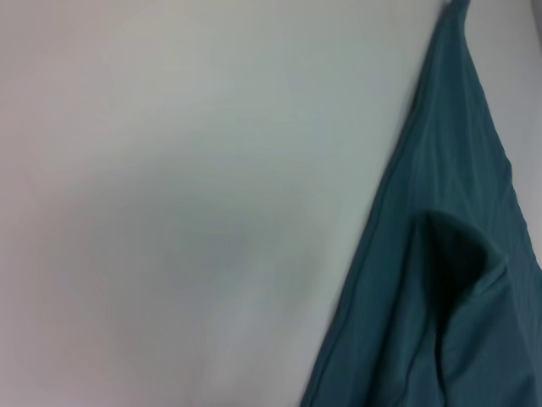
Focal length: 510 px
Report the depth value at pixel [78, 292]. (Unit: cm)
13 cm
If you measured straight from pixel [356, 61] to pixel [460, 343] with a ruler, what would you get? (Unit: cm)
16 cm
quick check: pixel [329, 148] or pixel [388, 175] closer to cam?
pixel [329, 148]
If you measured from the camera, would pixel [460, 343] or pixel [345, 287] be closer?
pixel [345, 287]
I want the one farther from the camera, pixel [510, 235] or pixel [356, 61].
pixel [510, 235]
